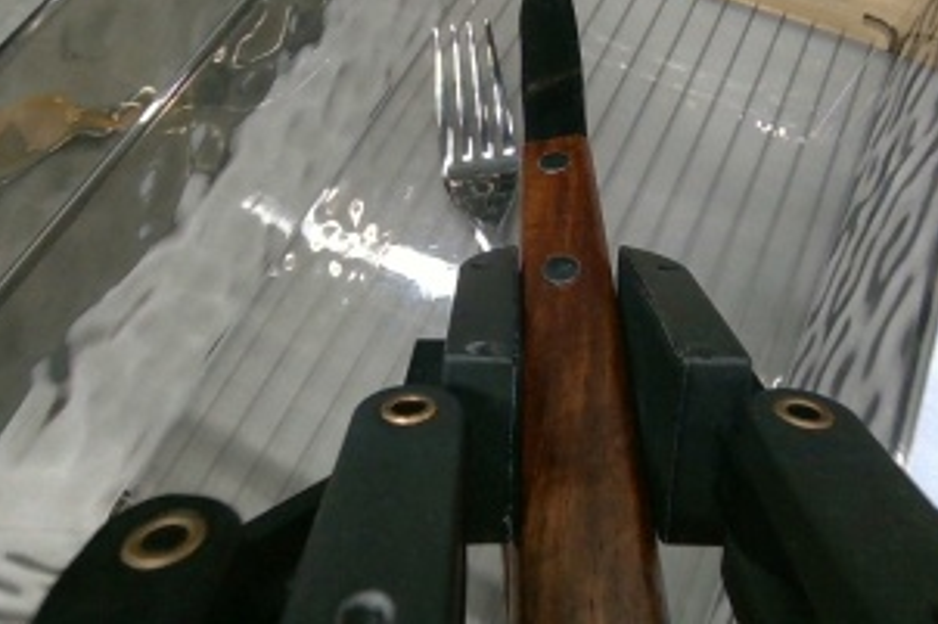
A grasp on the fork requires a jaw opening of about 24 mm.
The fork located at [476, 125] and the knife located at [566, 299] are 139 mm apart.
